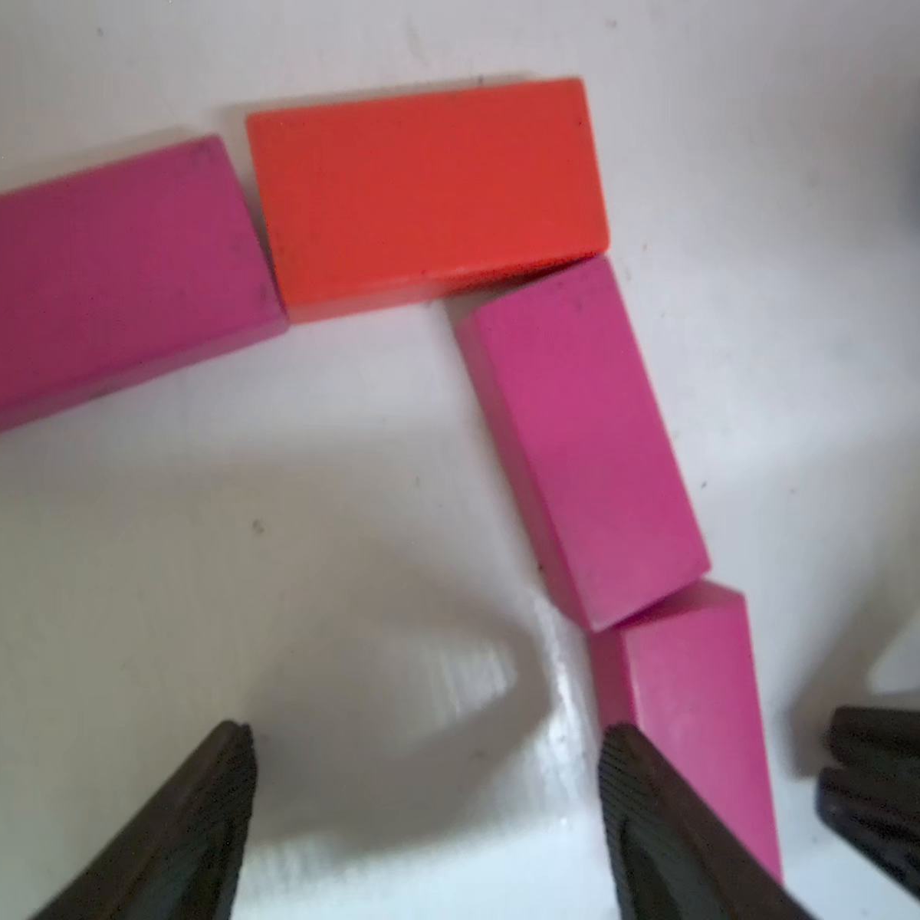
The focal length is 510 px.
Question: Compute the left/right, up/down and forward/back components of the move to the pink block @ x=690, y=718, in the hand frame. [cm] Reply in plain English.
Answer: The end effector reaches the pink block @ x=690, y=718 with its fingertips after moving 5.0 centimeters right, 0.1 centimeters up and 0.5 centimeters forward.

